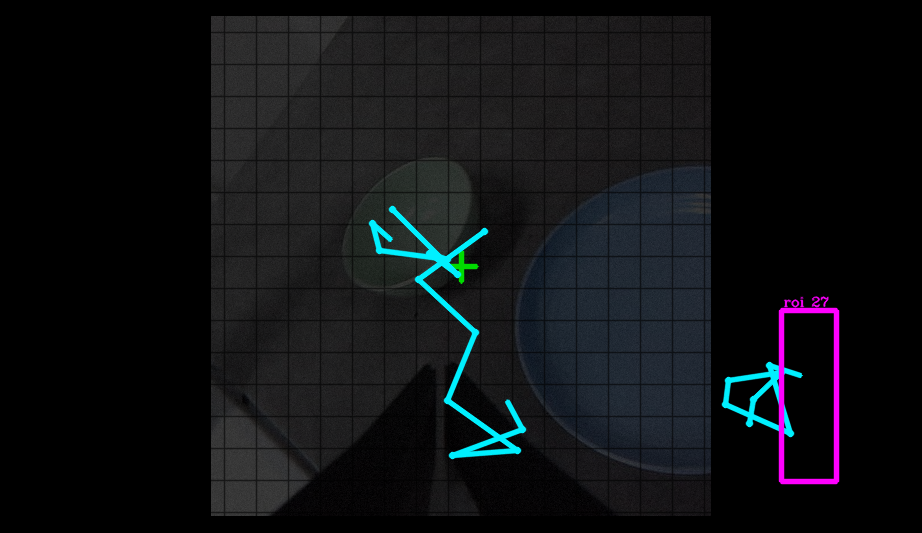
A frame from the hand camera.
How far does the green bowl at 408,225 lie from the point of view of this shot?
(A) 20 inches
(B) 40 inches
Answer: (A) 20 inches
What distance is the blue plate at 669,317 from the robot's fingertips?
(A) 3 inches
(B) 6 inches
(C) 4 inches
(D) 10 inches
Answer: (D) 10 inches
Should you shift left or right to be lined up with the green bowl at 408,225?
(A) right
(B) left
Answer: (B) left
